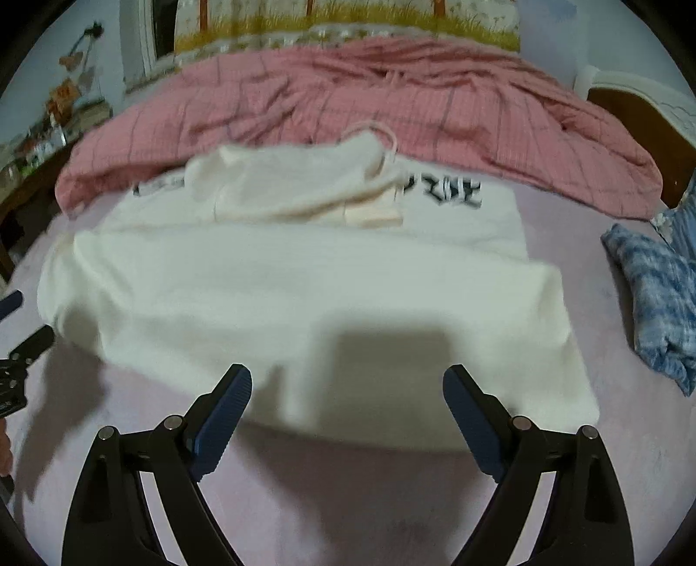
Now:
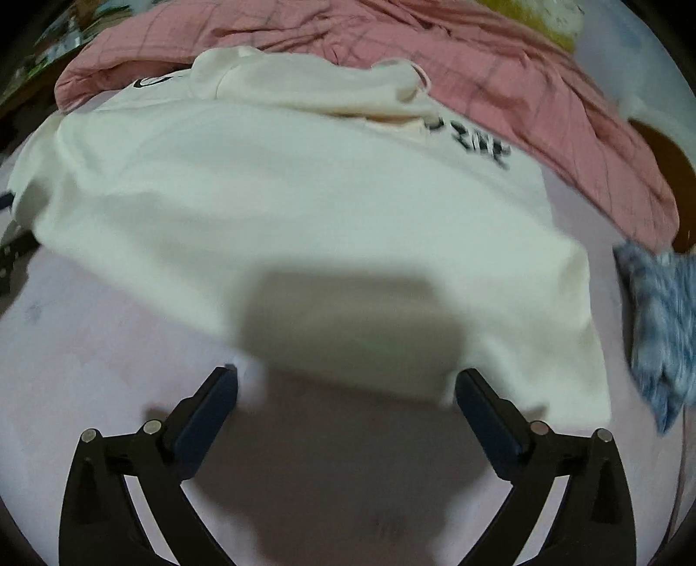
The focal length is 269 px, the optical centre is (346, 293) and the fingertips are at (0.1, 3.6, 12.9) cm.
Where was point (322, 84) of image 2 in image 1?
[302, 184]
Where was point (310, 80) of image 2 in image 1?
[291, 183]
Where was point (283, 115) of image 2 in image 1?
[277, 230]
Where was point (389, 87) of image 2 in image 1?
[358, 169]
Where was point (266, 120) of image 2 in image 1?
[264, 238]
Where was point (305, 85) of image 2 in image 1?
[287, 190]
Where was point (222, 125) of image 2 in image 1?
[230, 249]
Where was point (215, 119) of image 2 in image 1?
[222, 243]
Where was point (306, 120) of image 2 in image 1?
[296, 231]
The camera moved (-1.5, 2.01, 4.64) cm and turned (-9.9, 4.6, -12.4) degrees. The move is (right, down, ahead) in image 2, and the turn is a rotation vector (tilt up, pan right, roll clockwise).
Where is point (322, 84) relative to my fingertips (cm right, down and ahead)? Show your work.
Same point in image 1: (302, 184)
Lens distortion: too large to triangulate
Depth by eye ≈ 18.0 cm
Right of the camera ≈ -2.1 cm
Down from the camera ≈ -18.1 cm
From the fingertips = (right, down, depth) - fingertips = (-2.1, -18.1, 18.0) - (0.1, 3.6, 12.9) = (-2.2, -21.7, 5.1) cm
Between the fingers? no
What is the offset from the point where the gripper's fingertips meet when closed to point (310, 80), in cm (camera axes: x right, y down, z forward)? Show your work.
Same point in image 1: (291, 183)
Lens distortion: too large to triangulate
Depth by eye ≈ 17.7 cm
Right of the camera ≈ -3.2 cm
Down from the camera ≈ -18.4 cm
From the fingertips = (right, down, depth) - fingertips = (-3.2, -18.4, 17.7) - (0.1, 3.6, 12.9) = (-3.3, -22.0, 4.8) cm
Between the fingers? no
